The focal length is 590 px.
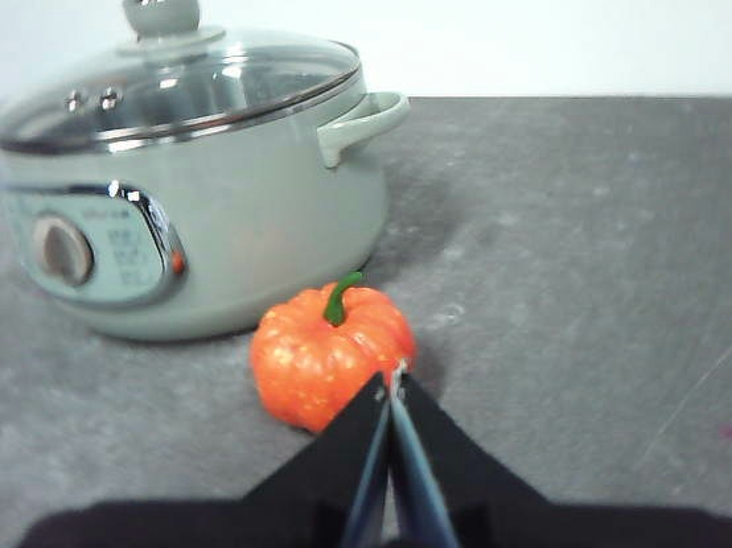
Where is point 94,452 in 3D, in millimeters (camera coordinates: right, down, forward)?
(-141, 93, 318)

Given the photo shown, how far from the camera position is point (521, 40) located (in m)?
0.73

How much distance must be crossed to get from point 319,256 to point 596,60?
51.6cm

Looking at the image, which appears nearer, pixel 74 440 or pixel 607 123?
pixel 74 440

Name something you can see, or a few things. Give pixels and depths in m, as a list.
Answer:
- pot (197, 209): 0.321 m
- pumpkin (321, 359): 0.277 m

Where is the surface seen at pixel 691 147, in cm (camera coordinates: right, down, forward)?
(30.1, -11.7, 54.1)

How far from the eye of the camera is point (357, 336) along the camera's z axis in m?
0.28

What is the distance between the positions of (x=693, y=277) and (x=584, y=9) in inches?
17.40

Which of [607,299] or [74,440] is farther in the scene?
[607,299]

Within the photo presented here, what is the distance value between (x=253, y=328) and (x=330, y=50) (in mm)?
212

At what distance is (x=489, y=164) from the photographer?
57.6cm

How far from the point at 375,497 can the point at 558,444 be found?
0.19m

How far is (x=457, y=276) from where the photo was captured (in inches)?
16.18

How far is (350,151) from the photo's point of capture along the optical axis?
36.0cm

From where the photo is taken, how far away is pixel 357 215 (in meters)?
0.38

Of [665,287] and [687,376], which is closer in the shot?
[687,376]

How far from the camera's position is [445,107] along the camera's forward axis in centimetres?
75.8

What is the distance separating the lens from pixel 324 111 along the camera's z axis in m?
0.34
